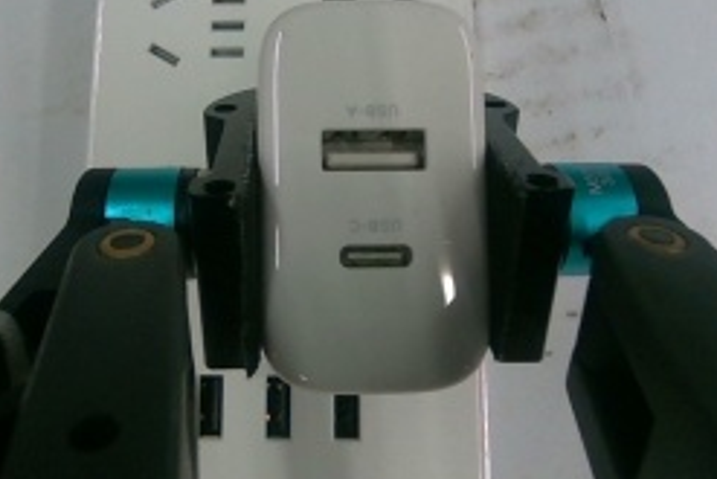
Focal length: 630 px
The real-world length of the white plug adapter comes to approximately 0.057 metres.
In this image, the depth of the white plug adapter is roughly 0.093 metres.
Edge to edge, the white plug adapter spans 0.032 metres.
